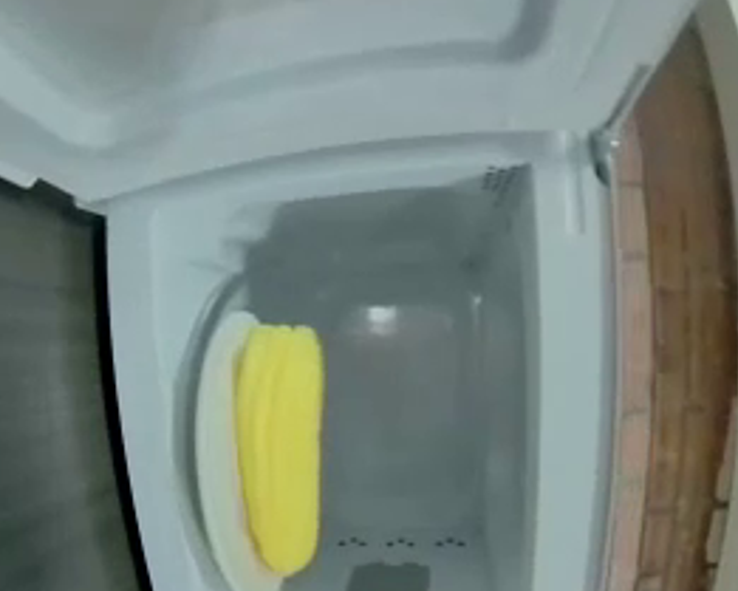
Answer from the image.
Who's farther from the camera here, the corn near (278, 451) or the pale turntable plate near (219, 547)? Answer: The corn.
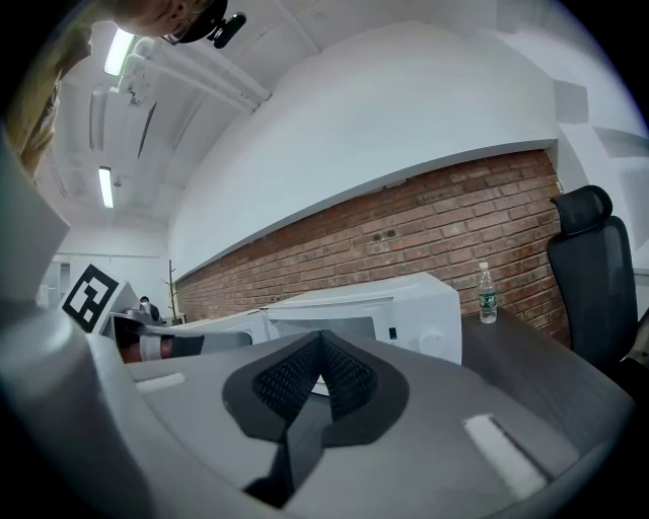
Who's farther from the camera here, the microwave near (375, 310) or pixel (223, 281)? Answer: Pixel (223, 281).
